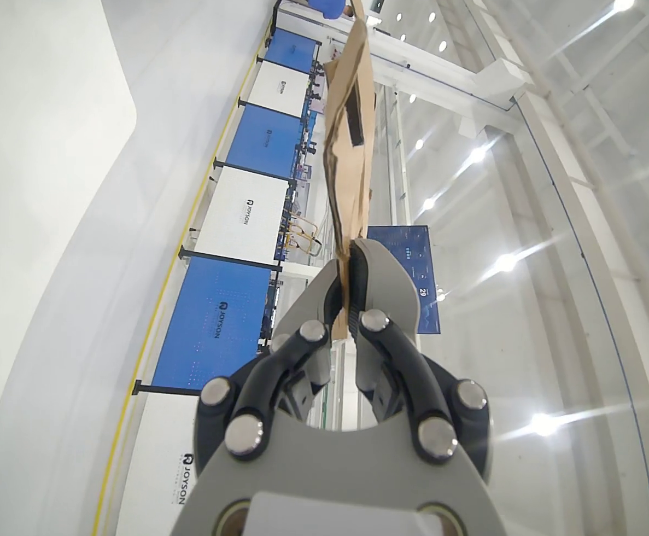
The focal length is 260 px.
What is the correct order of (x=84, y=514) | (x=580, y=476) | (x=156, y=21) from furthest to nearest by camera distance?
(x=580, y=476) → (x=84, y=514) → (x=156, y=21)

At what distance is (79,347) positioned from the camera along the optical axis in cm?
172.5

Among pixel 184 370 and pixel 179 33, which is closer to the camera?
pixel 179 33

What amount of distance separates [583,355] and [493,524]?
13.910ft

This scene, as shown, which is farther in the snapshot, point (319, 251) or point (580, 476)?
point (319, 251)

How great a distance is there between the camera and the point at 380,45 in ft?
13.022

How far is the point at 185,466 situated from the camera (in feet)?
7.909

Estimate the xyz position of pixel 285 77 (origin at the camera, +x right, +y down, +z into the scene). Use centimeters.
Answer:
(-67.4, -339.5, 452.8)

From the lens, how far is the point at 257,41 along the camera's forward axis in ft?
14.481

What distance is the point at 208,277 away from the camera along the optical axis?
3149 mm

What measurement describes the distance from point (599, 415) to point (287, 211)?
453.1 cm

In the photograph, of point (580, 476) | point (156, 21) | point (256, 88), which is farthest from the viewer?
point (256, 88)

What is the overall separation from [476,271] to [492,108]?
8.974 ft

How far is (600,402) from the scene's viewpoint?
2594 mm

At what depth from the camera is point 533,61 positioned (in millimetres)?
3797

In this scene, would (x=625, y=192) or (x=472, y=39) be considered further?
(x=472, y=39)

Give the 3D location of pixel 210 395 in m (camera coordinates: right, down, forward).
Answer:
(-0.031, 0.035, 0.073)

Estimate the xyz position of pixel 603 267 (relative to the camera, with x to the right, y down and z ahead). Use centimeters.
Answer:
(308.8, -0.1, 260.7)

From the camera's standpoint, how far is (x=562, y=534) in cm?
259.7

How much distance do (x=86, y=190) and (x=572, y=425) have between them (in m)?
4.558

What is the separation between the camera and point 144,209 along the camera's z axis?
2.258 metres

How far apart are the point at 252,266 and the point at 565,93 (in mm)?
5099

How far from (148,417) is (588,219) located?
521.8 centimetres
